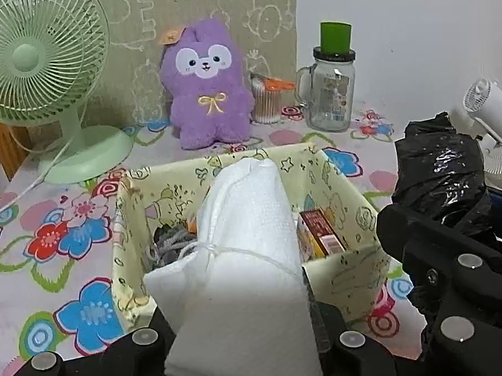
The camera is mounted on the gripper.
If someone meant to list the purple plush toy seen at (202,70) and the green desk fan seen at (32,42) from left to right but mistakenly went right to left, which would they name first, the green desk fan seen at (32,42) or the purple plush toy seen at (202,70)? the purple plush toy
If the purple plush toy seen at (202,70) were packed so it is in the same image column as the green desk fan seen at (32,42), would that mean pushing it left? yes
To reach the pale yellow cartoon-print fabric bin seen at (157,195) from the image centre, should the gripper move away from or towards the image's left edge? towards
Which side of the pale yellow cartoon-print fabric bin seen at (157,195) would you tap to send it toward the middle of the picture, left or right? left
